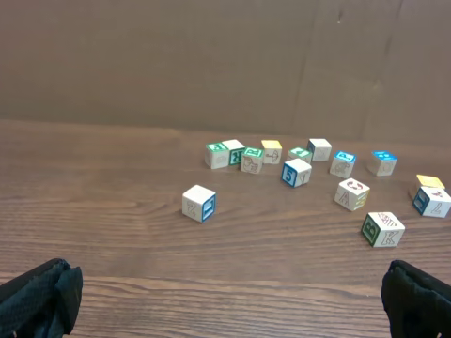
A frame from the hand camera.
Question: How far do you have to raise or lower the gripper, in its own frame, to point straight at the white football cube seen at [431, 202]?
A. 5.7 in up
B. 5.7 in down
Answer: B.

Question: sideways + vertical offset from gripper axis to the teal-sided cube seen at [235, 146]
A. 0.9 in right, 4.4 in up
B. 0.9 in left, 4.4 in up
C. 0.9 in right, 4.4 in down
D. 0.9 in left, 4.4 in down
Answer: C.

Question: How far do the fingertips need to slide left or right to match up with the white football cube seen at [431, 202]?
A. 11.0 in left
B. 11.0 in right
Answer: B.

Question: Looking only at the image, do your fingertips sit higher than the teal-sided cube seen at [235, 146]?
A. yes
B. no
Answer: B.

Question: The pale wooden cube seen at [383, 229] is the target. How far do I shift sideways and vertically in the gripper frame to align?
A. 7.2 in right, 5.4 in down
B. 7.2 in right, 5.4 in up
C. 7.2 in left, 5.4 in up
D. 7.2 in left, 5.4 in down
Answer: A.

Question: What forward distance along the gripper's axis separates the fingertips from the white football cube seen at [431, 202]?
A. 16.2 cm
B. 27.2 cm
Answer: B.

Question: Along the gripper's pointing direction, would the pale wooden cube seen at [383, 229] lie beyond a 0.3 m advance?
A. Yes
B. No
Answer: B.

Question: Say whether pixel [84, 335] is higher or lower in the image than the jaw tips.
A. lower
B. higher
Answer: A.

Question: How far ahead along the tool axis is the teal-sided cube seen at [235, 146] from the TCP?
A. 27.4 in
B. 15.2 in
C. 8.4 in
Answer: B.

